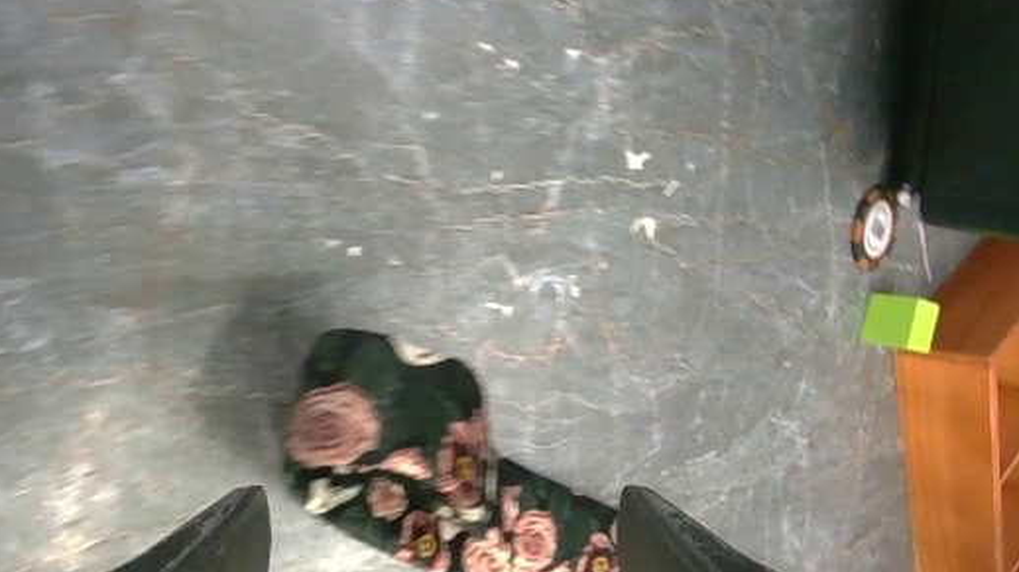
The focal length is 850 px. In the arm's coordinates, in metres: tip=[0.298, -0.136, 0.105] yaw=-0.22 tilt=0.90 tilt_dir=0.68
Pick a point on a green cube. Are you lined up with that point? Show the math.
Green cube: at (901, 321)
Spot straight below the gripper: (223, 413)
Gap right in the image ≈ 0.339 m
Gap up in the image ≈ -0.003 m
Image right, in the arm's axes = (cos(yaw), sin(yaw)) = (cos(-0.22), sin(-0.22)) = (0.976, -0.218)
Image up, in the arm's axes = (-sin(yaw), cos(yaw)) = (0.218, 0.976)
Move = gap right × image right + gap up × image up = 0.339 × (0.976, -0.218) + (-0.003) × (0.218, 0.976) = (0.330, -0.077) m
Goal = tip + move = (0.298, -0.136) + (0.330, -0.077) = (0.628, -0.213) m
Distance to move = √(0.330² + (-0.077)²) = 0.339 m
Lined up (within 0.02 m)? 0.339 ≥ 0.02, so no
